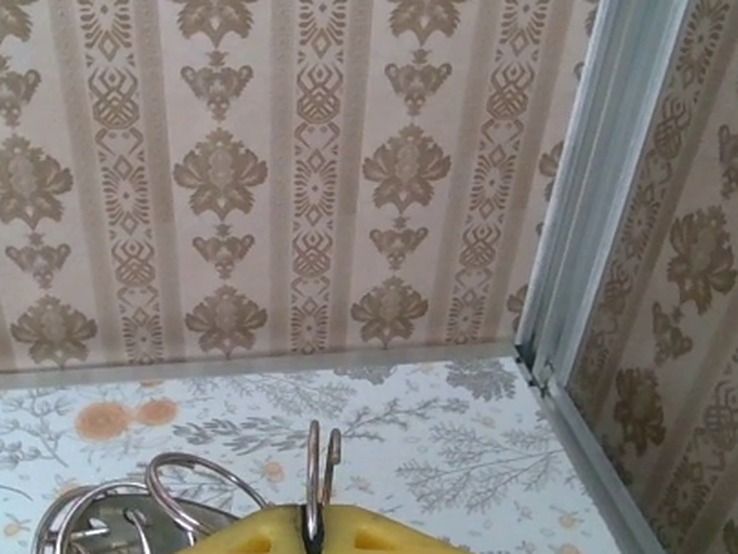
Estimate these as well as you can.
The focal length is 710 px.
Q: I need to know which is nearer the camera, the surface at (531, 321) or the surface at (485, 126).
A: The nearer one is the surface at (485, 126).
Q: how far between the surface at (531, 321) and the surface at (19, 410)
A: Just about 43.6 cm.
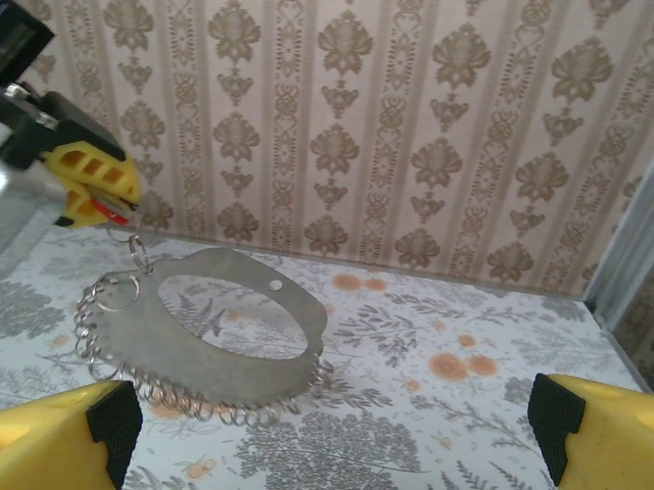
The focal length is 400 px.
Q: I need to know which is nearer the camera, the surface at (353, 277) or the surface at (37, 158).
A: The nearer one is the surface at (37, 158).
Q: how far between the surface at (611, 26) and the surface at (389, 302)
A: Just about 40.9 cm.
